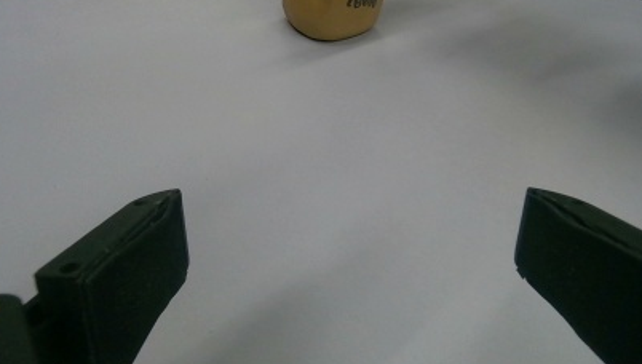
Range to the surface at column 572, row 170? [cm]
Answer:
approx. 21.6 centimetres
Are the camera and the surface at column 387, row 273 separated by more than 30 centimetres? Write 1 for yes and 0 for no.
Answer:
0
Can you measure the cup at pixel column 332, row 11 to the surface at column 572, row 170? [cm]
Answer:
approx. 19.8 centimetres
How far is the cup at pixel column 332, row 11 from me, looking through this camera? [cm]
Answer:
approx. 26.4 centimetres
